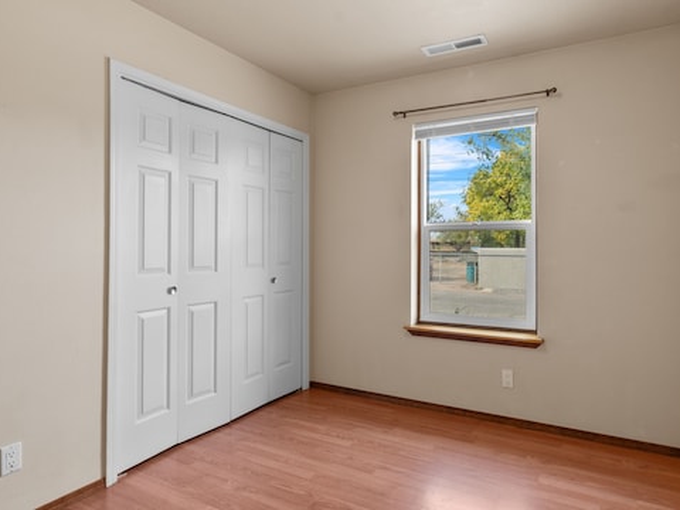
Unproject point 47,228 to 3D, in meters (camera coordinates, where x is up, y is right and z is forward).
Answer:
(0.12, -1.34, 2.22)

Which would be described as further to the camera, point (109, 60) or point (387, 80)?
point (387, 80)

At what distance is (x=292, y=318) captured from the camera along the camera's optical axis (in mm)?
3838

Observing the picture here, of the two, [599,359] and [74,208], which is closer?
[74,208]

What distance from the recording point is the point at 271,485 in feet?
7.84

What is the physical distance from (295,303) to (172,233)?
1337 millimetres

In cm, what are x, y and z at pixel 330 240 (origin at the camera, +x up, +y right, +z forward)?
(13, -7, 393)

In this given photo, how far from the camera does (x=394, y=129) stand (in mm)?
3570

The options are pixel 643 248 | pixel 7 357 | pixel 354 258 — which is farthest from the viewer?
pixel 354 258

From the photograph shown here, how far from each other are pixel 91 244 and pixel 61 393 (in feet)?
2.37

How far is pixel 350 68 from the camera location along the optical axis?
3398mm

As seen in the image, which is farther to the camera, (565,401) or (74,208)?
(565,401)

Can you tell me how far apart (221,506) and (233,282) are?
1.46 m

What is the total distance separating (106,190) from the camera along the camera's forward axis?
2.46 metres

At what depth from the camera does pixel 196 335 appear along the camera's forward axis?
3.00 m

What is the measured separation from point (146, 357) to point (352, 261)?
1.73 meters

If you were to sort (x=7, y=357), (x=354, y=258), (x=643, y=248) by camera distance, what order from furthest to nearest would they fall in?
(x=354, y=258)
(x=643, y=248)
(x=7, y=357)

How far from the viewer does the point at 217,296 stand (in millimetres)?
3143

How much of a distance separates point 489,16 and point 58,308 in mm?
2726

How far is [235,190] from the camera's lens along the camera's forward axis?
327 cm

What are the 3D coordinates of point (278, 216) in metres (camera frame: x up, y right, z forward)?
(0.31, -0.48, 3.65)

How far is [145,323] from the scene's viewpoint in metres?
2.67

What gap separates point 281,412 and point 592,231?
2.51 m
